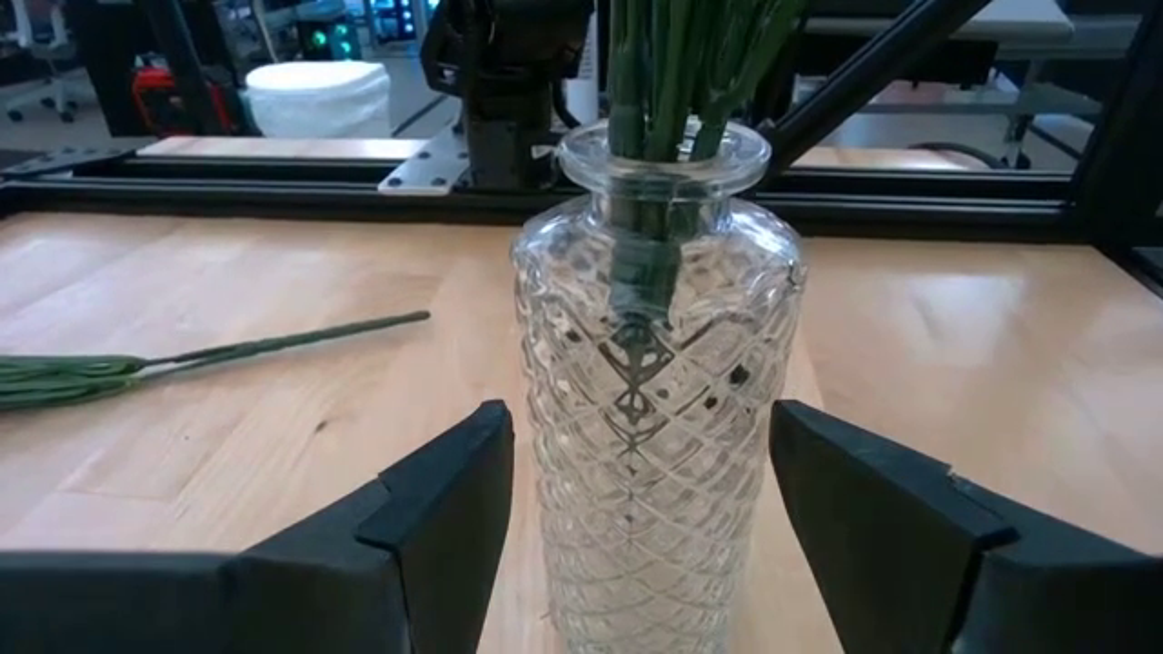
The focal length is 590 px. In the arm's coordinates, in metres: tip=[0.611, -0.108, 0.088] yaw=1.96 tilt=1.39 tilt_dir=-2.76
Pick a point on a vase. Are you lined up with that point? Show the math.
Vase: at (660, 266)
Spot straight below the gripper: (640, 435)
Gap right in the picture: about 0.003 m
Gap up in the picture: about 0.004 m
Picture right, in the arm's axes = (cos(yaw), sin(yaw)) = (cos(1.96), sin(1.96)) = (-0.379, 0.925)
Picture up, in the arm's axes = (-sin(yaw), cos(yaw)) = (-0.925, -0.379)
Move = gap right * picture right + gap up * picture up = 0.003 * (-0.379, 0.925) + 0.004 * (-0.925, -0.379) = (-0.005, 0.001) m
Target = tip + move = (0.611, -0.108) + (-0.005, 0.001) = (0.606, -0.107) m
Distance to move = sqrt((-0.005)^2 + 0.001^2) = 0.005 m
Lined up (within 0.02 m)? 0.005 < 0.02, so yes
